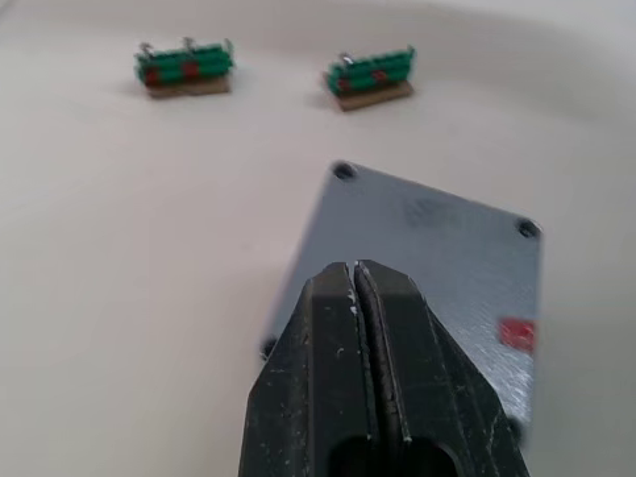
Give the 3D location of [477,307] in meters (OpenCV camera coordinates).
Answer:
(0.046, 0.020, 0.152)

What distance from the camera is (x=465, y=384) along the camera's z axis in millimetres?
66

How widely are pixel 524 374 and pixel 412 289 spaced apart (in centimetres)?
8.0

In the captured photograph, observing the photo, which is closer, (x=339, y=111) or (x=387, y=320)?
(x=387, y=320)

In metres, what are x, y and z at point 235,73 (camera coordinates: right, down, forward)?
(-0.046, -0.091, 0.283)

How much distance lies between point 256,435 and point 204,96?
0.24 meters

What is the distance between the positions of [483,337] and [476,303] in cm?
1.1

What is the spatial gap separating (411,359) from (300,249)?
3.77 inches

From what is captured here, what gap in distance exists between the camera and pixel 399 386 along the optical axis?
0.201 feet

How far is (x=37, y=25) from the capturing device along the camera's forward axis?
0.954ft

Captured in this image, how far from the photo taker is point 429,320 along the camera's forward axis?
2.82 inches

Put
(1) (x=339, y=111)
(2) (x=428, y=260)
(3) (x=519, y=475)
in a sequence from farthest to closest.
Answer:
(1) (x=339, y=111)
(2) (x=428, y=260)
(3) (x=519, y=475)

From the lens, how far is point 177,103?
0.27 metres

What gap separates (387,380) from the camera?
0.208ft

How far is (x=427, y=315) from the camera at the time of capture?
0.07 m

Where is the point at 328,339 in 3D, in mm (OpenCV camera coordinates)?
(1, 13, 68)

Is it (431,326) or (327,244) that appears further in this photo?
(327,244)

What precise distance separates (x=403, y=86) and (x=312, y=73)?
51 mm

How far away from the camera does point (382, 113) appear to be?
0.28 metres

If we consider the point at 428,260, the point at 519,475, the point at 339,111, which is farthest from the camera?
the point at 339,111

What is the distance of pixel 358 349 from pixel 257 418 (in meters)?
0.01

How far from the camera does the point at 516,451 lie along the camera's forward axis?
5.9 centimetres

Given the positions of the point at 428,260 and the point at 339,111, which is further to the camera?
the point at 339,111
